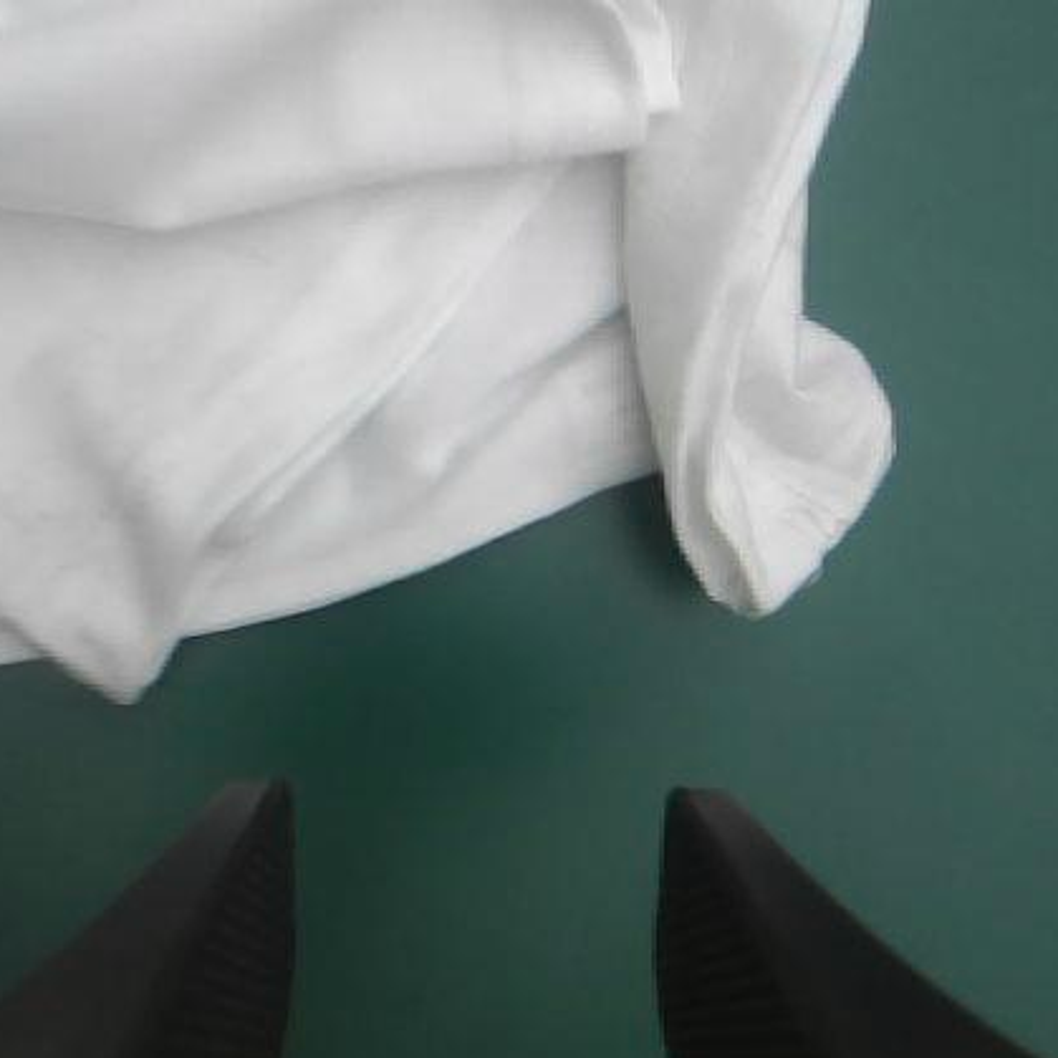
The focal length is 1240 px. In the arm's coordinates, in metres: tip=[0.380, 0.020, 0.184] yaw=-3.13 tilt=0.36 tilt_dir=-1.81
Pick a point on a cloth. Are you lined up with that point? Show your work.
Cloth: at (104, 329)
Where the gripper would land: (416, 724)
Gap right in the picture ≈ -0.054 m
Gap up in the picture ≈ 0.067 m
Picture right, in the arm's axes = (cos(yaw), sin(yaw)) = (cos(-3.13), sin(-3.13)) = (-1.000, -0.012)
Picture up, in the arm's axes = (-sin(yaw), cos(yaw)) = (0.012, -1.000)
Move = gap right × picture right + gap up × picture up = -0.054 × (-1.000, -0.012) + 0.067 × (0.012, -1.000) = (0.055, -0.066) m
Target = tip + move = (0.380, 0.020) + (0.055, -0.066) = (0.435, -0.046) m
Length of the move = √(0.055² + (-0.066)²) = 0.086 m
Lined up (within 0.02 m)? 0.086 ≥ 0.02, so no
